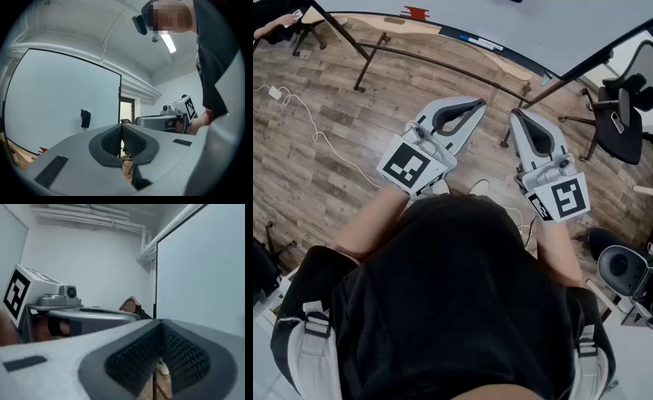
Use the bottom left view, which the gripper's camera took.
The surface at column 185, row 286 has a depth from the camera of 0.77 m.
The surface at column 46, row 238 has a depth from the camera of 3.45 m.
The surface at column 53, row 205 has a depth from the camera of 2.77 m.
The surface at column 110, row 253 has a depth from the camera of 3.69 m.
